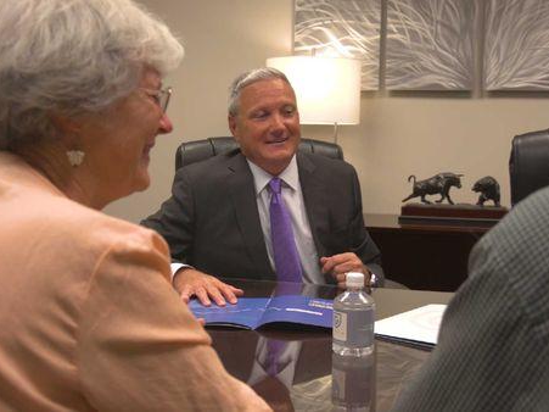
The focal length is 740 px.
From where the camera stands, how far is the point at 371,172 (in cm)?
402

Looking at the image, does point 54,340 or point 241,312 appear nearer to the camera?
point 54,340

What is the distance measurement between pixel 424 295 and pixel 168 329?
125 centimetres

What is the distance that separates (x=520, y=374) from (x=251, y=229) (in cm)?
180

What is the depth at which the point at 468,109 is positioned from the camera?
3.87 metres

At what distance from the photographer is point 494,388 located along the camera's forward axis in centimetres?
66

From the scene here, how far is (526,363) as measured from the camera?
0.63m

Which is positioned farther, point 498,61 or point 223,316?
point 498,61

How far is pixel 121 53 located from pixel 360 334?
0.71m

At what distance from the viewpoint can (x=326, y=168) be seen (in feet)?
8.61

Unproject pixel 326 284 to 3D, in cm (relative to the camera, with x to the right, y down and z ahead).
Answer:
(17, 25, 235)

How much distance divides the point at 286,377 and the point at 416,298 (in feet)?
2.43

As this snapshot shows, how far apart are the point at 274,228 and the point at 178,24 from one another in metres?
2.25

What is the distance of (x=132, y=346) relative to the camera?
86 centimetres

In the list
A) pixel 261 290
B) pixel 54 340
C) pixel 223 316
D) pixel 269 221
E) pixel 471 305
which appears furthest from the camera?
pixel 269 221

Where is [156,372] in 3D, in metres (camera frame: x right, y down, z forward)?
(-0.14, 0.20, 0.88)

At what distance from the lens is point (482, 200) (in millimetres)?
3450

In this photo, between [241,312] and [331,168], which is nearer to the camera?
[241,312]

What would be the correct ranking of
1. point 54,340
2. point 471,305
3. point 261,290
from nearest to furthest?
point 471,305 → point 54,340 → point 261,290

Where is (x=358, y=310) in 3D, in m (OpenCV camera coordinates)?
(0.17, 0.21, 1.47)

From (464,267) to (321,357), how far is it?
2062 mm

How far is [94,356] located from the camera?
2.77 ft

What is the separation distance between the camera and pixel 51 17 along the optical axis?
1009 millimetres
